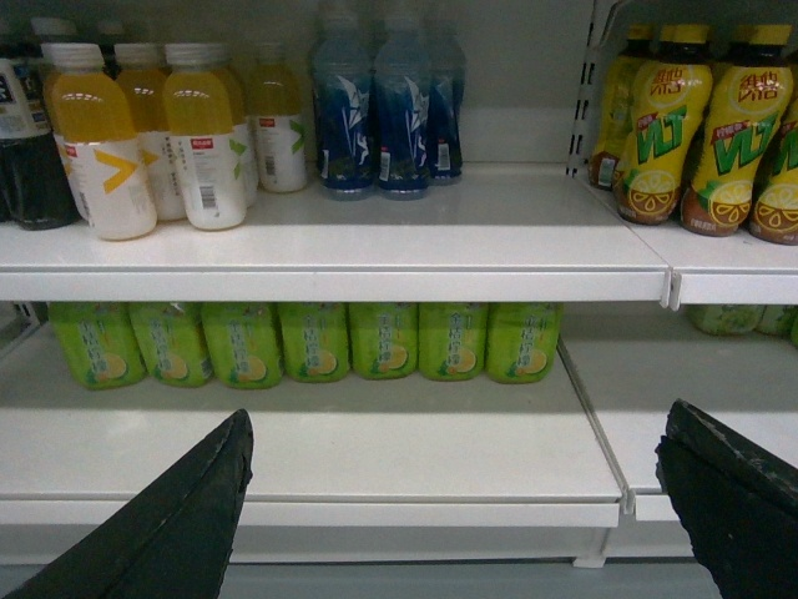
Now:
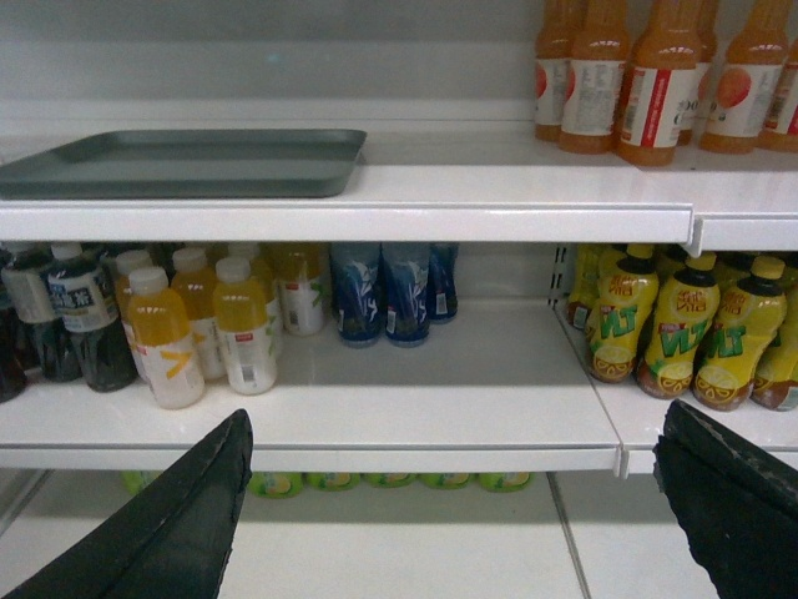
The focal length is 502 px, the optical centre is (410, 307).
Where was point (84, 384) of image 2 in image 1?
[12, 225]
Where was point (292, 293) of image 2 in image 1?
[267, 132]
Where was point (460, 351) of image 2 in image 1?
[467, 203]
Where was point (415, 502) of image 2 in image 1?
[414, 393]
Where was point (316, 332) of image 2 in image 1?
[297, 189]
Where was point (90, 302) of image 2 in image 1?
[8, 98]
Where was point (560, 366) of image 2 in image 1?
[586, 213]
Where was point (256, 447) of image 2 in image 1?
[213, 269]
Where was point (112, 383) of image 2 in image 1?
[44, 217]
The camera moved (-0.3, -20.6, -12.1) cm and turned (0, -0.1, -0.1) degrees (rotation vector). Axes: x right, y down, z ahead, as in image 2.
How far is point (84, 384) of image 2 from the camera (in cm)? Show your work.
Same point in image 1: (12, 225)
Lens distortion: small
Without the rotation = (12, 225) rotated by (0, 0.1, 0.1) degrees = (14, 224)
Parallax in y = 224 - 384 = -160 px
Pixels from centre = 224 - 307 = -83 px
Depth = (focal length · move down - pixels from centre · move ahead) / parallax = (502 · (-20.6) - (-83) · (-12.1)) / (-160) = (-10341.2 - 1004.3) / (-160) = -11345.5 / (-160) = 70.9 cm
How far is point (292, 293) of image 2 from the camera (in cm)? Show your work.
Same point in image 1: (267, 132)
Lens distortion: small
Without the rotation = (267, 132) rotated by (0, 0.1, 0.1) degrees = (268, 132)
Parallax in y = 132 - 293 = -161 px
Pixels from centre = 132 - 307 = -175 px
Depth = (focal length · move down - pixels from centre · move ahead) / parallax = (502 · (-20.6) - (-175) · (-12.1)) / (-161) = (-10341.2 - 2117.5) / (-161) = -12458.7 / (-161) = 77.4 cm
